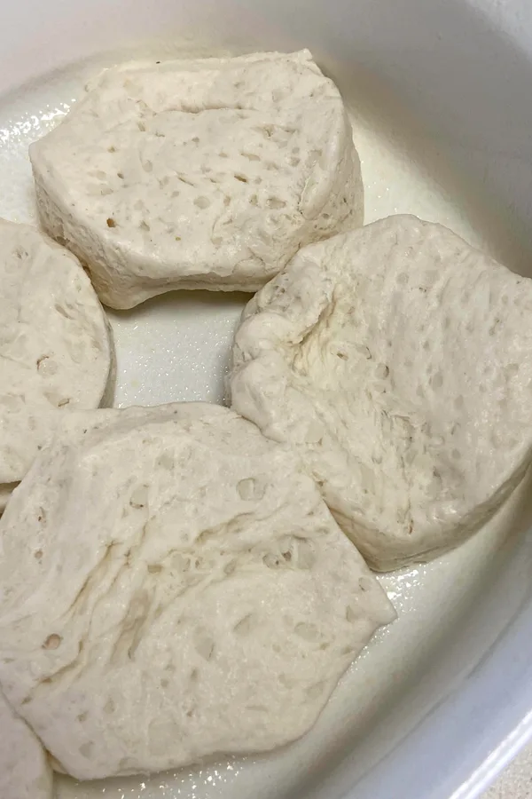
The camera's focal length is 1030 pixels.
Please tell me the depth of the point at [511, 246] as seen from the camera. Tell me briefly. The distance between the lens and the point at [511, 246] is 22.8 centimeters.
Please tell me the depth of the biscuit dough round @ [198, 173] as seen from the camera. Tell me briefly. The distance between the lens and the biscuit dough round @ [198, 173] is 21.7 centimeters.
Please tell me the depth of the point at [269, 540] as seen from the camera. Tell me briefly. The distance between the lens and the point at [269, 540] is 19.2 centimeters.
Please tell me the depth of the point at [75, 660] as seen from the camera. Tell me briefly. The distance between the lens and the point at [75, 660] is 18.5 centimeters.
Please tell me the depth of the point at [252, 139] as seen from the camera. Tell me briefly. The distance between the lens and the point at [252, 139] is 21.8 centimeters.
